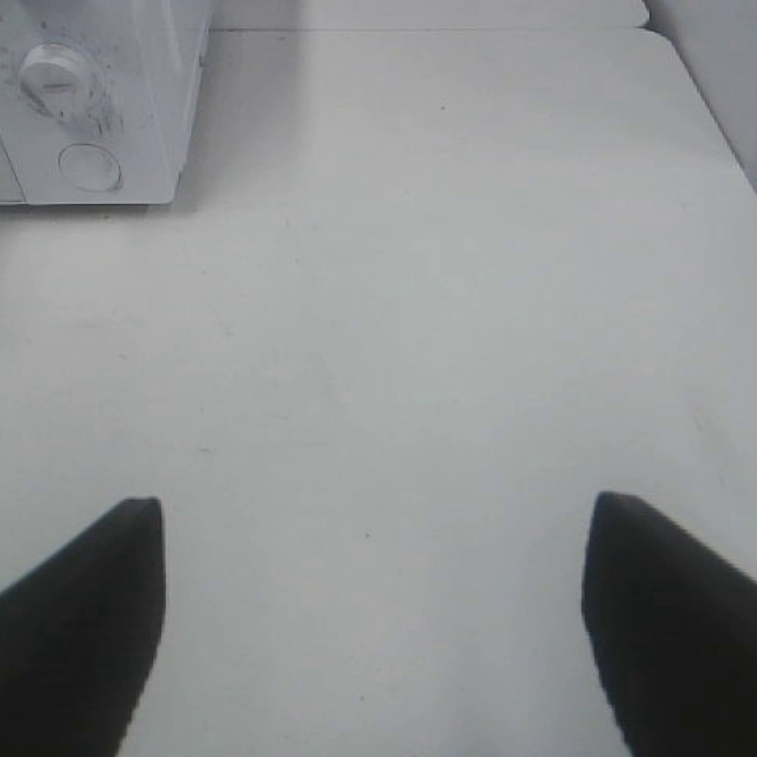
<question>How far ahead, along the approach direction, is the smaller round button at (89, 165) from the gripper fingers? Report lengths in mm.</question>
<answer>391mm</answer>
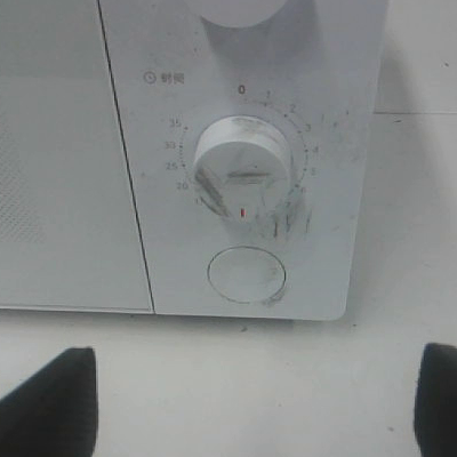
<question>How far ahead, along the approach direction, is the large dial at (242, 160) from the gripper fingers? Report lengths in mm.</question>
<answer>95mm</answer>
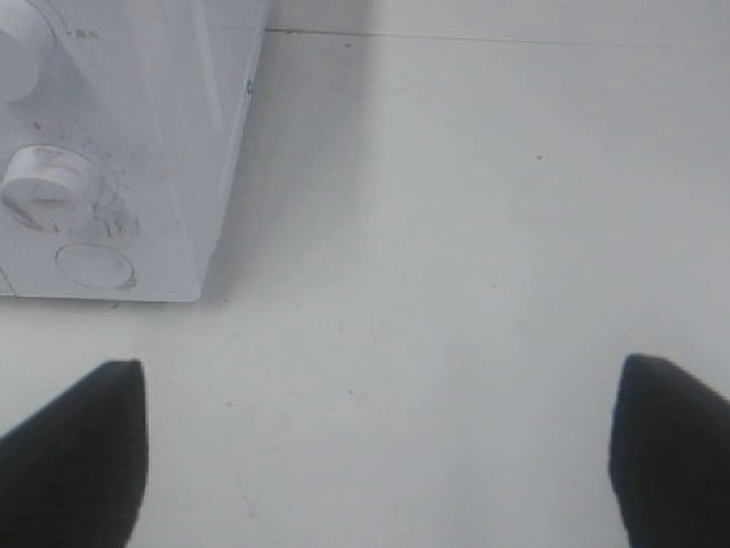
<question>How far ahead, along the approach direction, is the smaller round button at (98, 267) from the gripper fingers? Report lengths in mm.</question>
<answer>242mm</answer>
